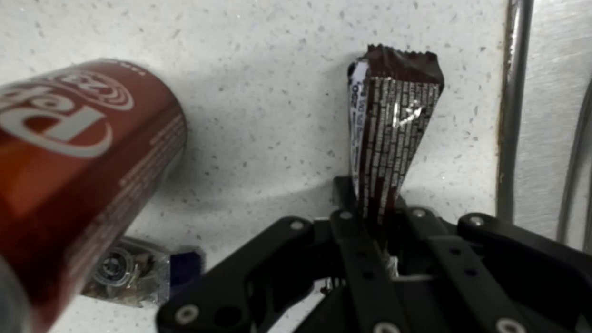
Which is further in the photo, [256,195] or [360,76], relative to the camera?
[256,195]

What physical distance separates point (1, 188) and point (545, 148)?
0.20 m

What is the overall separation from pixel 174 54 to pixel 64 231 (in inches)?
3.63

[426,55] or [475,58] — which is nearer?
[426,55]

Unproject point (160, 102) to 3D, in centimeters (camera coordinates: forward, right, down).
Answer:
(13.5, -5.2, -2.5)

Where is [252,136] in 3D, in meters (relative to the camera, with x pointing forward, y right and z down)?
(0.161, -0.020, -0.014)

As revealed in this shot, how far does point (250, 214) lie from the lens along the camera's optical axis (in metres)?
0.18

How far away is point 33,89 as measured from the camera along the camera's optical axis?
0.10 m

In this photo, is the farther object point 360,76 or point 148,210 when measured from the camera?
point 148,210

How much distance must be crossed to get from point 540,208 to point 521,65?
0.247 feet

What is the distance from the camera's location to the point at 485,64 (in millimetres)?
146

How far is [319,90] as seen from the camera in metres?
0.15

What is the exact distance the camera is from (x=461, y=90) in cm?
15.0

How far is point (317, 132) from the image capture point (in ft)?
0.52

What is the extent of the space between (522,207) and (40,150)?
0.646ft

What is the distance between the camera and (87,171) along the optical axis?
87 millimetres

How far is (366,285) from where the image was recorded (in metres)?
0.08
